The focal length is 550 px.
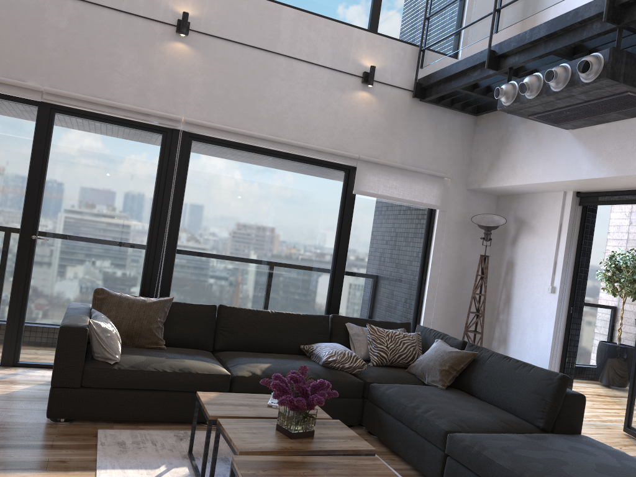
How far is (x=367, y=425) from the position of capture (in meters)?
3.82

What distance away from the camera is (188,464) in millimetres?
2902

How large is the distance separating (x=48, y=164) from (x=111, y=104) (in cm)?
68

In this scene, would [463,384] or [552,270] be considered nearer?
[463,384]

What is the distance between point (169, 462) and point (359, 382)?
1.48m

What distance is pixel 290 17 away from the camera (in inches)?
191

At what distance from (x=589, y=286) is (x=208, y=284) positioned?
4048cm

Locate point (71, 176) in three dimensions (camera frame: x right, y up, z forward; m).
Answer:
(-1.95, 0.56, 4.35)

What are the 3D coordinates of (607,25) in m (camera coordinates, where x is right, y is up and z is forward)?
(1.77, 1.35, 3.36)

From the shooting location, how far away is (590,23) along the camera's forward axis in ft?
11.4

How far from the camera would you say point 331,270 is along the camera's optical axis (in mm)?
5189

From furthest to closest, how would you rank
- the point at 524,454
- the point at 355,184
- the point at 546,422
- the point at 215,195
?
the point at 355,184 → the point at 215,195 → the point at 546,422 → the point at 524,454

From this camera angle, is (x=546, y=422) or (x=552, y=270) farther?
(x=552, y=270)

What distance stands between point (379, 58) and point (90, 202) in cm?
289

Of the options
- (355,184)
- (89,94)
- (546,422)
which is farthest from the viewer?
(355,184)

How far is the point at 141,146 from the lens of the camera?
4530 mm

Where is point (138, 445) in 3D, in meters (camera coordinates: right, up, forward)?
(-1.00, -1.10, 3.06)

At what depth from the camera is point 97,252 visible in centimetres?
445

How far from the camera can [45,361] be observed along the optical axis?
435 centimetres

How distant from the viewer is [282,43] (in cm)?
484

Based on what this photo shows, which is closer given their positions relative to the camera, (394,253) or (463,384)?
(463,384)

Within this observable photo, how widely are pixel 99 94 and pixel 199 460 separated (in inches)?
115

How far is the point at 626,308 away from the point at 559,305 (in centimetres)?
369
